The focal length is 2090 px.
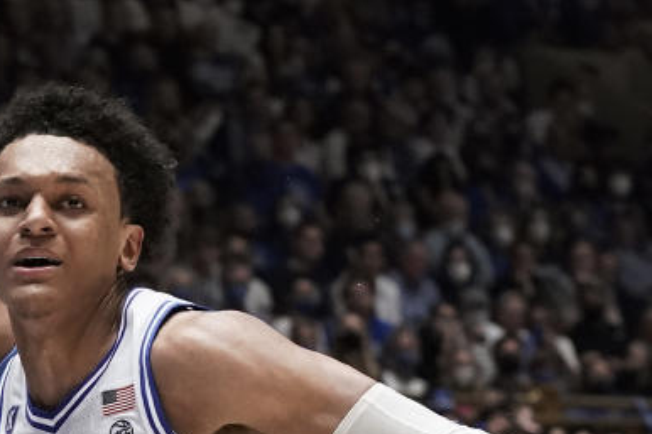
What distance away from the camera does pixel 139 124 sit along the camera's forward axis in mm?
3315

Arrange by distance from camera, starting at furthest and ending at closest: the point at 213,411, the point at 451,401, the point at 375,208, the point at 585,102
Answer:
the point at 585,102, the point at 375,208, the point at 451,401, the point at 213,411

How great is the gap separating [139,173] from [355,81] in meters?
10.2

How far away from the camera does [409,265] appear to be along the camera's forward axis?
1175 centimetres

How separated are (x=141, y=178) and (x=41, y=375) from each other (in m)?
0.37

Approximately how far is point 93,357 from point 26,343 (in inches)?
4.6

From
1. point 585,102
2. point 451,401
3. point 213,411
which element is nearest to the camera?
point 213,411

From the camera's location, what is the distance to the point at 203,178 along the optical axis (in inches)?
473

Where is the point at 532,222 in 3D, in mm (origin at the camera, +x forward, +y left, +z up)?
(12980, -1279, -32)

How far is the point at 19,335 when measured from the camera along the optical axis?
3.13 metres

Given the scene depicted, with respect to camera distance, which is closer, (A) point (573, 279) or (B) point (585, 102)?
(A) point (573, 279)

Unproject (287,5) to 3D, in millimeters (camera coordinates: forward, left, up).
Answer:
(14171, 258, 1426)

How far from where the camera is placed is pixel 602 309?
12.4 meters

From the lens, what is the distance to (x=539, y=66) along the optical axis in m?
16.0

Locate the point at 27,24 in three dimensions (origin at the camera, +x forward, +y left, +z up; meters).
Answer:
(12.18, 1.74, 1.12)

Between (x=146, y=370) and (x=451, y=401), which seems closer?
(x=146, y=370)

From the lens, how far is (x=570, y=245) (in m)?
13.2

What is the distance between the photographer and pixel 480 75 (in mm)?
14876

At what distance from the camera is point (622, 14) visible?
16.9m

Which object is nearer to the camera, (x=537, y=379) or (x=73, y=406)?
(x=73, y=406)

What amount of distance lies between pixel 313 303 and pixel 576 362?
6.22ft

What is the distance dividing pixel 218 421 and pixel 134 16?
10.1 meters

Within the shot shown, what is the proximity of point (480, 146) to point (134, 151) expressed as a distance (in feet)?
34.9
